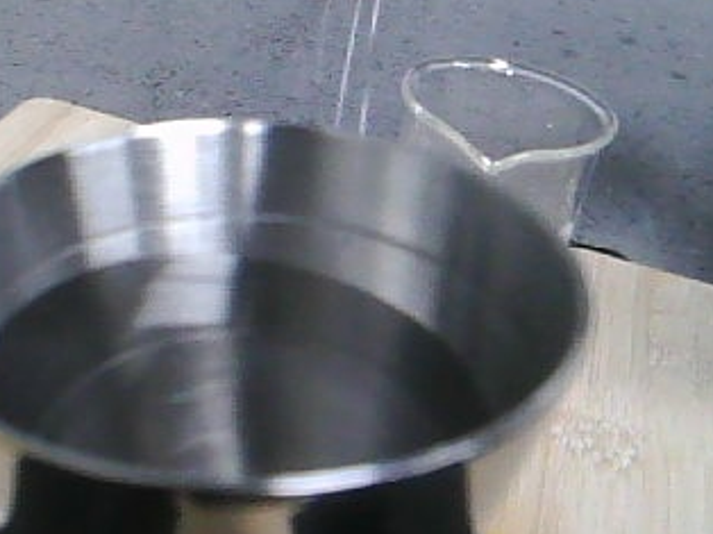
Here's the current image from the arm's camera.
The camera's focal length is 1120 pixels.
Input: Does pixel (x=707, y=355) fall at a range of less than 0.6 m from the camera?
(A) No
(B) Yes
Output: B
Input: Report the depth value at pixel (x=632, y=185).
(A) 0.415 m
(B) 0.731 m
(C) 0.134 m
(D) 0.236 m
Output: A
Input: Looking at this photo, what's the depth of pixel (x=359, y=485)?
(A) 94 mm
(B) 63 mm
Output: B
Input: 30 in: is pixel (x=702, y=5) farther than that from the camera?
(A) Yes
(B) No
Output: B
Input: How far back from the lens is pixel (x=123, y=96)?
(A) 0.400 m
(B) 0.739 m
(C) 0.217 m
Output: A
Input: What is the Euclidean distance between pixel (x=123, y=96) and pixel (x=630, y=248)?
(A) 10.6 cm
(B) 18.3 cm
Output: B
